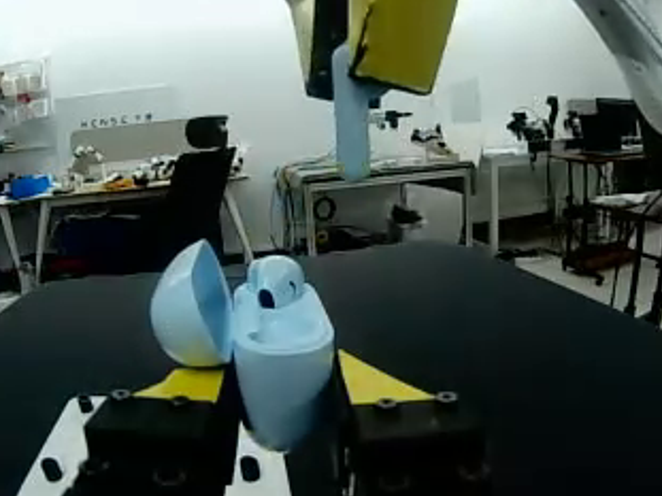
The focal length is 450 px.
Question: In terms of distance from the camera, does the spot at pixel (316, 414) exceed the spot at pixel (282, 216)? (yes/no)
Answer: no

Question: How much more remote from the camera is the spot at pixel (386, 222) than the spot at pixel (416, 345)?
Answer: 2.85 m

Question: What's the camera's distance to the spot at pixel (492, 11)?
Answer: 3.08 m

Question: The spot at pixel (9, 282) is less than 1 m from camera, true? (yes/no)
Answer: no

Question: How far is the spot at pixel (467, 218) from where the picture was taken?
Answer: 2.54 m

